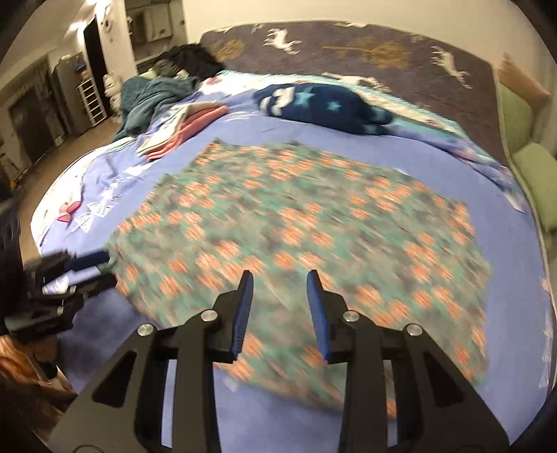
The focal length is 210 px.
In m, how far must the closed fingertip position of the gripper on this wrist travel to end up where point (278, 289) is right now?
0.05

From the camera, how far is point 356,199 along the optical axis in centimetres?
24.6

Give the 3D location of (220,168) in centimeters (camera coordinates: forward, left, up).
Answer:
(29.6, 8.5, 7.6)

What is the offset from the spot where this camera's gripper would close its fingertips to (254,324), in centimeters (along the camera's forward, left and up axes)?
(2.7, 2.1, -4.6)

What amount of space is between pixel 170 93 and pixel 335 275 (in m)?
1.00

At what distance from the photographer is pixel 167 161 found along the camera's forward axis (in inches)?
14.17

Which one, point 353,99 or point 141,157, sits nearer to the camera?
point 353,99

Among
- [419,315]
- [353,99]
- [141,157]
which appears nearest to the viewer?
[419,315]

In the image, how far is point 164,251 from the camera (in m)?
0.20

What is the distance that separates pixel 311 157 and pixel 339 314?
0.820 feet

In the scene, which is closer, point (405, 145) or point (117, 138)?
point (405, 145)

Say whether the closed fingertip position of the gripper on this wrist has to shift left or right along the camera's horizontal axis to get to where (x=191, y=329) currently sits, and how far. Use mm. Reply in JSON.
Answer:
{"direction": "left", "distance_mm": 32}

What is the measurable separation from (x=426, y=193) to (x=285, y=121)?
32.0 centimetres

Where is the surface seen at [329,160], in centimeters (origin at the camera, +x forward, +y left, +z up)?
(29.0, -7.1, 8.6)

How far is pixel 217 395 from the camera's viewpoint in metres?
0.12

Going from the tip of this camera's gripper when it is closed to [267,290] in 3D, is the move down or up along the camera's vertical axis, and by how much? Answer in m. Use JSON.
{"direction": "down", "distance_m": 0.024}

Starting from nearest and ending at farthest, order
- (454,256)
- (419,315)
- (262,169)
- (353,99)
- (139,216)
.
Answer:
1. (419,315)
2. (454,256)
3. (139,216)
4. (262,169)
5. (353,99)

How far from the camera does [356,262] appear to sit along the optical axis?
0.625ft

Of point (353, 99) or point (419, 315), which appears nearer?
point (419, 315)

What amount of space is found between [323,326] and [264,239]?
0.15 m

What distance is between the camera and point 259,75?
2.850 feet

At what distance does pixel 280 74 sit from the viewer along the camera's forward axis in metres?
0.91

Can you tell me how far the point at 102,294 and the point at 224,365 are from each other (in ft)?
0.57

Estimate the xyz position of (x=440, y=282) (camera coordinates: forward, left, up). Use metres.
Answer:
(0.162, -0.161, -0.061)

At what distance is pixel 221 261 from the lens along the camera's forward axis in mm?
197

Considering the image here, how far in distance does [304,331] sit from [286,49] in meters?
1.28

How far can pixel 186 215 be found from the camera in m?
0.23
